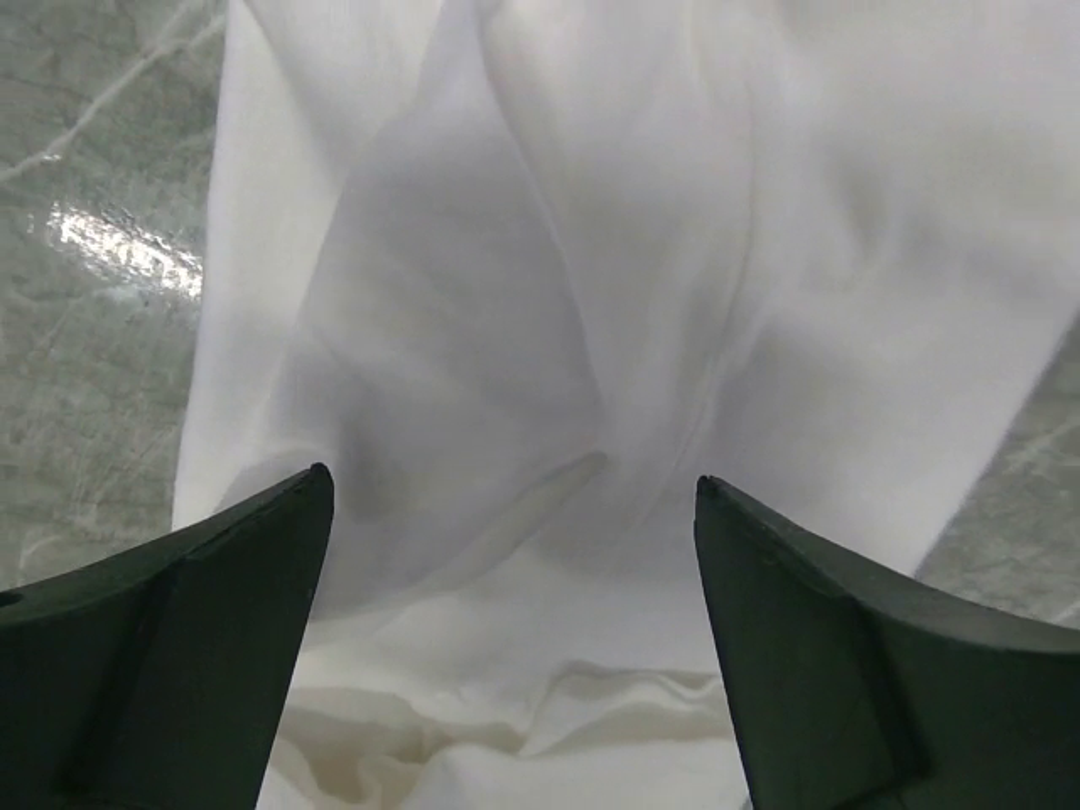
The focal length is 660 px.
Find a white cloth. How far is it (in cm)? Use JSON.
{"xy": [557, 287], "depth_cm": 16.2}
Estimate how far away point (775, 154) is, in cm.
15.6
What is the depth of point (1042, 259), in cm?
17.7
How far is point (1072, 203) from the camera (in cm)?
17.2
